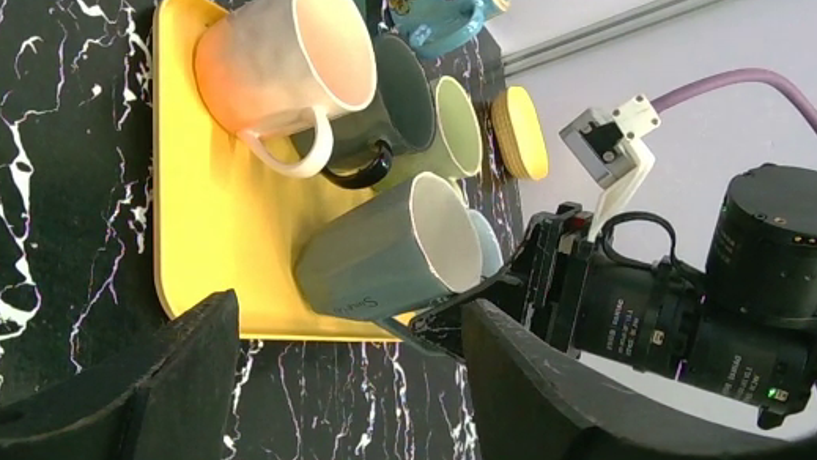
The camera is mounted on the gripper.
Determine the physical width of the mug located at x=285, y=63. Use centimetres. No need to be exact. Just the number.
11

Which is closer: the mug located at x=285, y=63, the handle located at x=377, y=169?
mug

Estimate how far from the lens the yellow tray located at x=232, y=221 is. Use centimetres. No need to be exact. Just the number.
39

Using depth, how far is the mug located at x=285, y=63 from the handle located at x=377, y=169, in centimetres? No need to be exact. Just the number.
10

